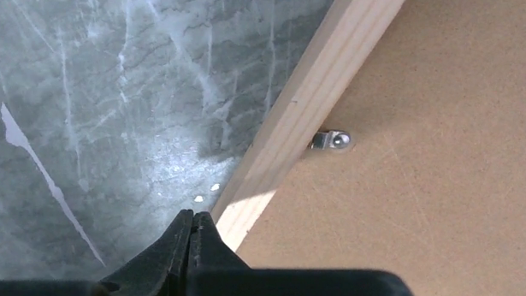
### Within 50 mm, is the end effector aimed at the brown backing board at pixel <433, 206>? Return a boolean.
false

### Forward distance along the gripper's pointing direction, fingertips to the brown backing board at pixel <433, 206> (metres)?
0.009 m

